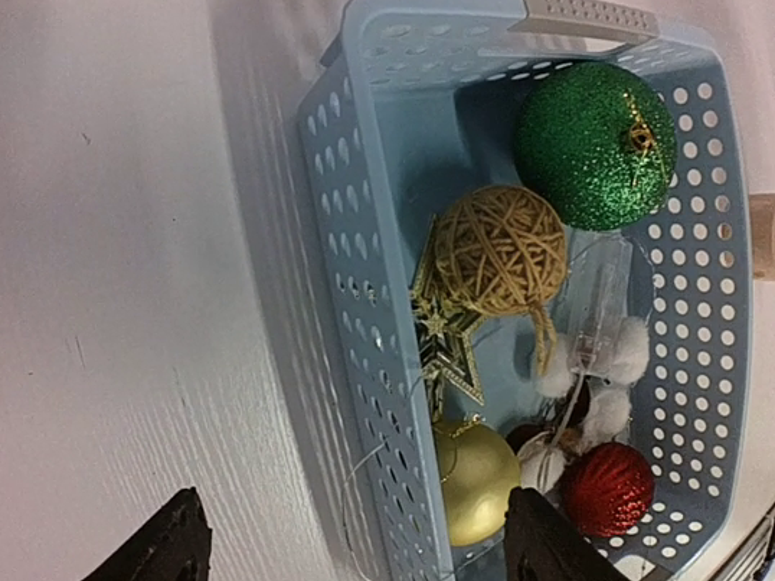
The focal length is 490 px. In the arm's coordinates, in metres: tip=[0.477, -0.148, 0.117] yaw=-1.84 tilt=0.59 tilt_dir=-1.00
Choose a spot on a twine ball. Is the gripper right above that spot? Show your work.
Twine ball: at (497, 248)
Going straight down, the gripper lands at: (251, 389)
Error right in the picture: about 0.085 m
Error up in the picture: about 0.058 m
Picture right, in the arm's axes = (cos(yaw), sin(yaw)) = (cos(-1.84), sin(-1.84)) = (-0.266, -0.964)
Picture up, in the arm's axes = (-sin(yaw), cos(yaw)) = (0.964, -0.266)
Move = error right * picture right + error up * picture up = 0.085 * (-0.266, -0.964) + 0.058 * (0.964, -0.266) = (0.033, -0.097) m
Target = tip + move = (0.477, -0.148) + (0.033, -0.097) = (0.510, -0.245) m
Distance to move = sqrt(0.033^2 + (-0.097)^2) = 0.102 m
Lined up (within 0.02 m)? 0.102 >= 0.02, so no
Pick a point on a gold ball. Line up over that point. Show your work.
Gold ball: at (476, 477)
Going straight down, the gripper lands at: (251, 389)
Error right in the picture: about 0.079 m
Error up in the picture: about -0.035 m
Picture right, in the arm's axes = (cos(yaw), sin(yaw)) = (cos(-1.84), sin(-1.84)) = (-0.266, -0.964)
Picture up, in the arm's axes = (-sin(yaw), cos(yaw)) = (0.964, -0.266)
Move = error right * picture right + error up * picture up = 0.079 * (-0.266, -0.964) + (-0.035) * (0.964, -0.266) = (-0.055, -0.067) m
Target = tip + move = (0.477, -0.148) + (-0.055, -0.067) = (0.422, -0.215) m
Distance to move = sqrt((-0.055)^2 + (-0.067)^2) = 0.087 m
Lined up to begin with (within 0.02 m)? 0.087 >= 0.02, so no
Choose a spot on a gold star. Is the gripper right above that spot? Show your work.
Gold star: at (447, 338)
Going straight down, the gripper lands at: (251, 389)
Error right in the picture: about 0.087 m
Error up in the picture: about 0.018 m
Picture right, in the arm's axes = (cos(yaw), sin(yaw)) = (cos(-1.84), sin(-1.84)) = (-0.266, -0.964)
Picture up, in the arm's axes = (-sin(yaw), cos(yaw)) = (0.964, -0.266)
Move = error right * picture right + error up * picture up = 0.087 * (-0.266, -0.964) + 0.018 * (0.964, -0.266) = (-0.006, -0.089) m
Target = tip + move = (0.477, -0.148) + (-0.006, -0.089) = (0.471, -0.237) m
Distance to move = sqrt((-0.006)^2 + (-0.089)^2) = 0.089 m
Lined up (within 0.02 m)? 0.089 >= 0.02, so no
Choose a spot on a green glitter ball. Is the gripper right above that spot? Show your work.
Green glitter ball: at (594, 143)
Going straight down, the gripper lands at: (251, 389)
Error right in the picture: about 0.117 m
Error up in the picture: about 0.099 m
Picture right, in the arm's axes = (cos(yaw), sin(yaw)) = (cos(-1.84), sin(-1.84)) = (-0.266, -0.964)
Picture up, in the arm's axes = (-sin(yaw), cos(yaw)) = (0.964, -0.266)
Move = error right * picture right + error up * picture up = 0.117 * (-0.266, -0.964) + 0.099 * (0.964, -0.266) = (0.064, -0.139) m
Target = tip + move = (0.477, -0.148) + (0.064, -0.139) = (0.541, -0.287) m
Distance to move = sqrt(0.064^2 + (-0.139)^2) = 0.153 m
Lined up (within 0.02 m)? 0.153 >= 0.02, so no
